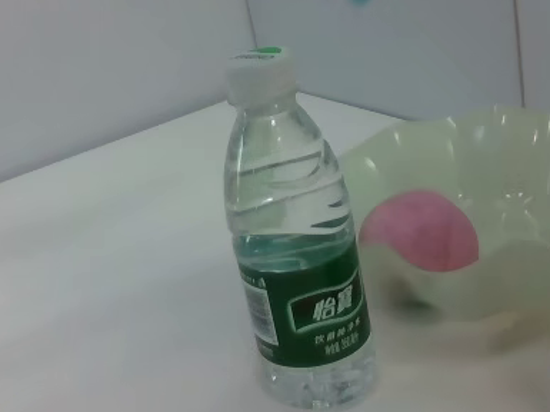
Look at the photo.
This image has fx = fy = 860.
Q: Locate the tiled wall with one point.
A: (56,15)
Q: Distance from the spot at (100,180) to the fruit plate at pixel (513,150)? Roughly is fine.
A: around 389 mm
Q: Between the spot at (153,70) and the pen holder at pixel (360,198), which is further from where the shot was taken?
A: not in view
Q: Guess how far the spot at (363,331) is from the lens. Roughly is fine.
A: around 425 mm
